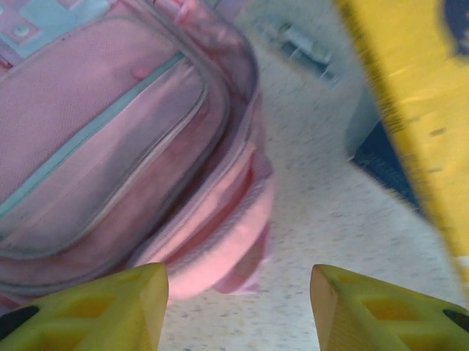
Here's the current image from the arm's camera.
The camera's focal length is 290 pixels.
- What's the camera's distance to the pink backpack @ x=110, y=131 in cm? Leave out the unit.
= 23.0
- how much deeper in the frame is point x=54, y=90 than point x=459, y=125
(Unit: cm) Leave out the unit.
= 12.4
- What's the distance to point x=223, y=139 from the camera position in cm? Leave out the unit.
= 25.0
- What's the range from the camera to point x=245, y=331 in cm? Leave out the unit.
= 24.4
- How far from point x=88, y=112 is the pink backpack @ x=110, y=131 in cm? Leave out the unit.
= 2.8
- Point x=148, y=52: more than 20 cm from the lens or not? (Y/N)
= Y
- Q: distance between point x=223, y=139 and point x=54, y=90 in cm? Leave out the unit.
= 15.0
